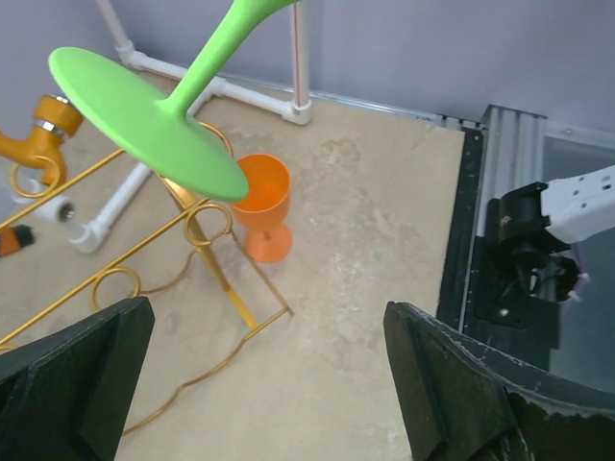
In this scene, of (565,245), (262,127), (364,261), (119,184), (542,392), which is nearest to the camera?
(542,392)

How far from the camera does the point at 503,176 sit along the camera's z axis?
68.2 cm

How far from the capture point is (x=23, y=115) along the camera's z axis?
0.648 m

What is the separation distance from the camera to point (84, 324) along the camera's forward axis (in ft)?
0.357

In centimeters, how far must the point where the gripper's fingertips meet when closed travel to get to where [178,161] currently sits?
5.7

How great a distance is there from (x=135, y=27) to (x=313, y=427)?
79.7 cm

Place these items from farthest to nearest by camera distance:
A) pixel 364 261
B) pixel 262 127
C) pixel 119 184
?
pixel 262 127, pixel 119 184, pixel 364 261

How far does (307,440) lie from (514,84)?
62.7 cm

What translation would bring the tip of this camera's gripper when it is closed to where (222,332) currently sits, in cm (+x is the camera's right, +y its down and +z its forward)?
(-10.5, 11.9, 43.1)

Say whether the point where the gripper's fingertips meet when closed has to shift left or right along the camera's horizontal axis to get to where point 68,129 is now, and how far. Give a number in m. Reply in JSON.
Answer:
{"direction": "left", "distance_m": 0.202}

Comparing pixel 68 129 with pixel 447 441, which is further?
pixel 68 129

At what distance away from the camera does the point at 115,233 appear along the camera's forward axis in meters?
0.646

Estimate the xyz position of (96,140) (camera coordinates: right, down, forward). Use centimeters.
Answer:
(-38.4, -16.4, 73.0)

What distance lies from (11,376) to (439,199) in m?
0.663

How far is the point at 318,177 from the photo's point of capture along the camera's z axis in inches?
27.38

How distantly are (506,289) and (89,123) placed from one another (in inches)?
29.62

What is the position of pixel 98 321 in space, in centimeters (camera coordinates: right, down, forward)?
(-5.8, 2.5, 11.0)

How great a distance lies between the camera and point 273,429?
52.4cm

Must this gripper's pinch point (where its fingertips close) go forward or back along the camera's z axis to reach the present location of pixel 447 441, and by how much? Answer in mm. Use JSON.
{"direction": "back", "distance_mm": 53}

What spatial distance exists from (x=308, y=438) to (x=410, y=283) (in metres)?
0.255

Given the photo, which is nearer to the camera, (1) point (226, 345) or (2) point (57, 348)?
(2) point (57, 348)

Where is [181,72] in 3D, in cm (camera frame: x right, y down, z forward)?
(-23.8, -29.7, 76.4)

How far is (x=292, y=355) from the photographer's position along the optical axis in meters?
0.565

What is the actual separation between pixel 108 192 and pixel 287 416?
0.461 m

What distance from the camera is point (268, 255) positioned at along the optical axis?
0.616 meters

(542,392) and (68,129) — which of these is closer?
(542,392)

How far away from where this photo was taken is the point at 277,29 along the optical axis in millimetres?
711
